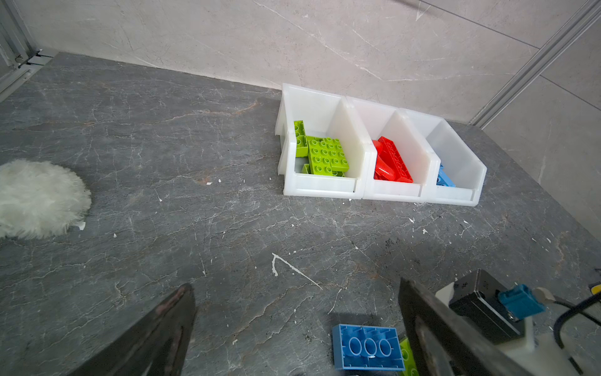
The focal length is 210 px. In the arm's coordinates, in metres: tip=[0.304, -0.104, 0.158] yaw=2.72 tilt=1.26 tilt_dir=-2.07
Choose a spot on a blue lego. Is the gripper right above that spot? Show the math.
Blue lego: pixel (518, 299)
Going straight down, the gripper lands at: (259, 352)
Error right in the picture ≈ 0.141 m
Error up in the picture ≈ 0.010 m
Picture right, in the arm's axes = (cos(yaw), sin(yaw)) = (cos(2.72), sin(2.72)) = (-0.912, 0.409)
Picture up, in the arm's axes = (-sin(yaw), cos(yaw)) = (-0.409, -0.912)
Move = error right × picture right + error up × picture up = 0.141 × (-0.912, 0.409) + 0.010 × (-0.409, -0.912) = (-0.133, 0.049) m
New position = tip + move = (0.304, -0.104) + (-0.133, 0.049) = (0.171, -0.055) m
Distance to move = √((-0.133)² + 0.049²) = 0.142 m
Lined up (within 0.02 m)? 0.142 ≥ 0.02, so no
